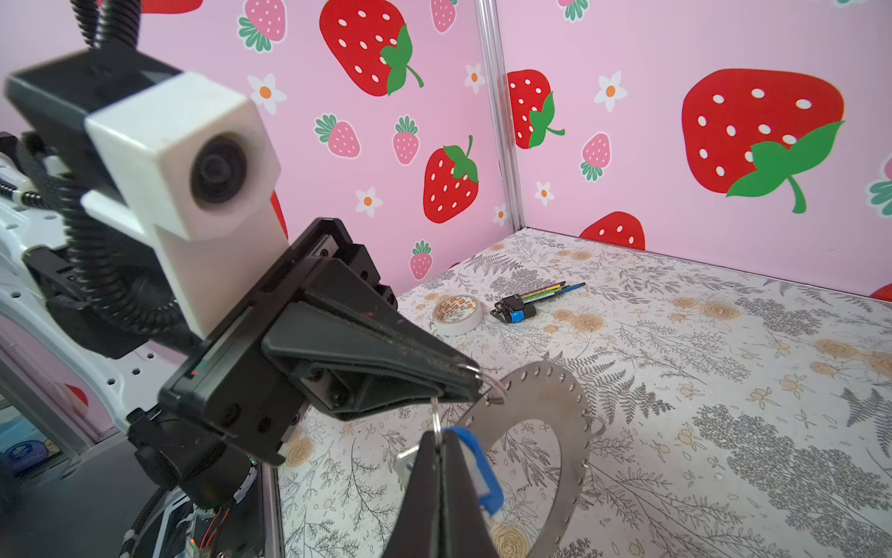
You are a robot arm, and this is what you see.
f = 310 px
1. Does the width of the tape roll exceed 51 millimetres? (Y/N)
Y
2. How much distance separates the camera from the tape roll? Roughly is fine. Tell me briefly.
It's 575 millimetres away.
